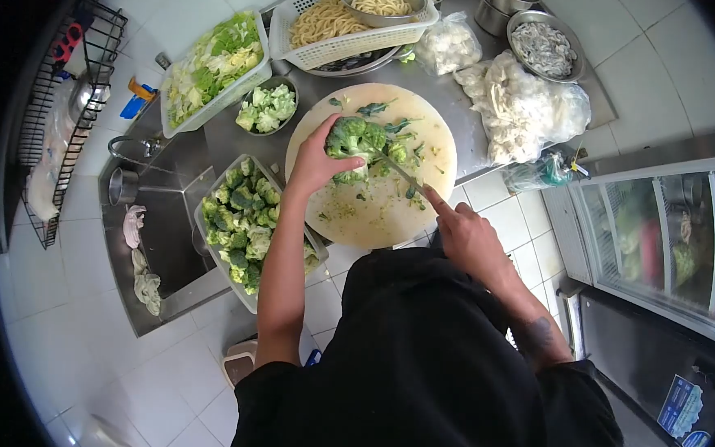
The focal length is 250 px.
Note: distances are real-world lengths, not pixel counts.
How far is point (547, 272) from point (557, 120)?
121.1 cm

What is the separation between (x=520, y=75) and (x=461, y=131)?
8.76 inches

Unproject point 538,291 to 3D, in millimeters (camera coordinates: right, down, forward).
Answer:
(1171, 435, 1290)

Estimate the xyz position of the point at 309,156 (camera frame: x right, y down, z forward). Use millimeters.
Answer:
(-73, -102, 371)

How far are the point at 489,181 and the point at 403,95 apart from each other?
103.5 centimetres

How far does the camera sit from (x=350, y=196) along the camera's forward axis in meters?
0.515

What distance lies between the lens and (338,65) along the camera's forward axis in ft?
1.774

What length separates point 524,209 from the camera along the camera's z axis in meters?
1.288

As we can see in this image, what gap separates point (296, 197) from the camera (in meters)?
0.366

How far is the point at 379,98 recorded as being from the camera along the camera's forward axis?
0.502m

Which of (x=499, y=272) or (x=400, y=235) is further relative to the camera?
(x=400, y=235)

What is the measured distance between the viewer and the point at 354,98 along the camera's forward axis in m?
0.512

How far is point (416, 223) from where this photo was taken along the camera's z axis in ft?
1.583

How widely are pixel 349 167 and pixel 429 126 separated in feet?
0.705

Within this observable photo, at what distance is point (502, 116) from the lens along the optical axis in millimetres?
508

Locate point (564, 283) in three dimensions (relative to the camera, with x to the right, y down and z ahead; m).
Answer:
(1.346, 0.388, 1.207)

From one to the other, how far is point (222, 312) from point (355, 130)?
1222mm

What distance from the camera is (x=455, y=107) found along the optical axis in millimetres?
576

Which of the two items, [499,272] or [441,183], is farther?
[441,183]

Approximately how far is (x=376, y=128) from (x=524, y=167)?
0.750m
